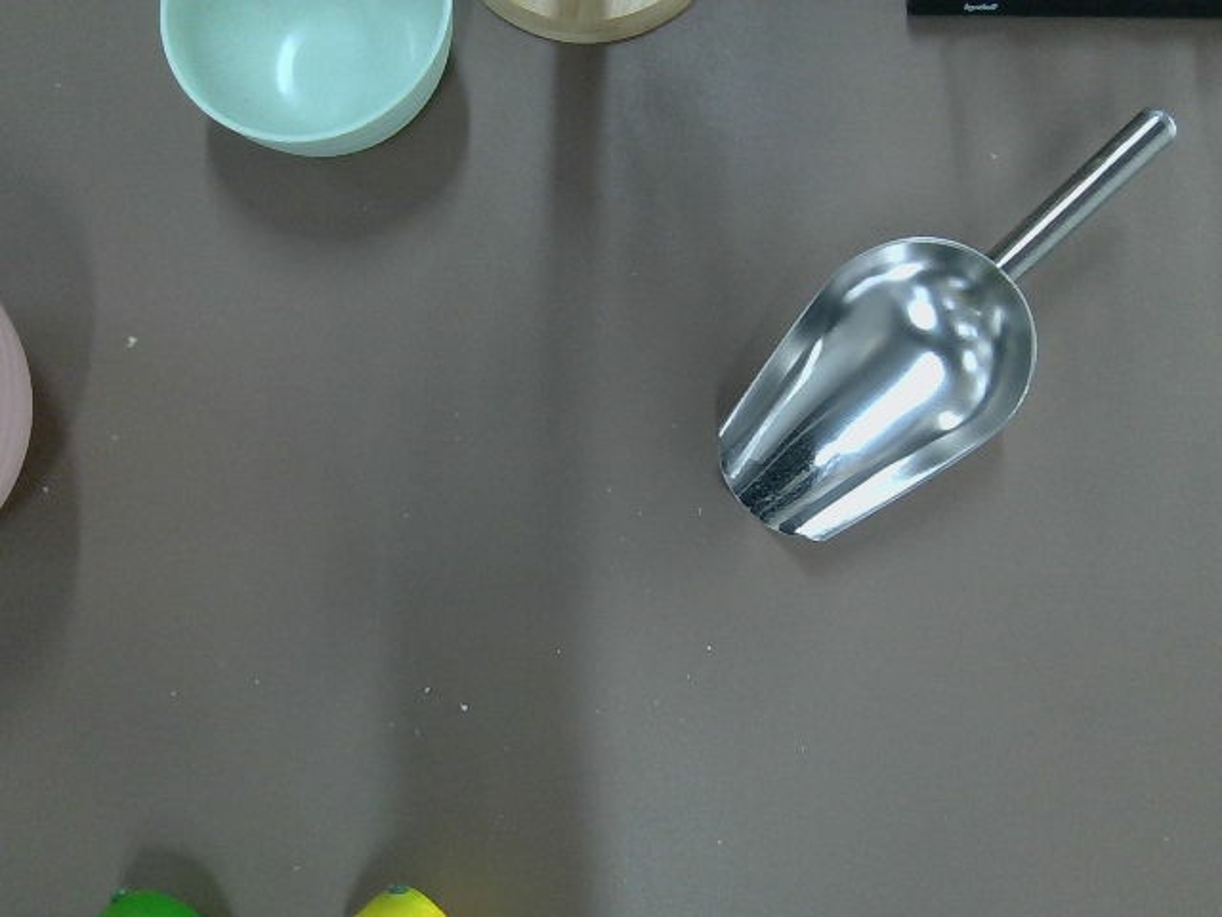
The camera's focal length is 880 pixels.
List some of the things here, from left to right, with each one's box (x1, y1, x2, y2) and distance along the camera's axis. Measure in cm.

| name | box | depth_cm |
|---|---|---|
| pink bowl | [0, 306, 32, 504] | 39.0 |
| light green bowl | [160, 0, 453, 157] | 44.2 |
| metal scoop | [720, 109, 1176, 541] | 40.0 |

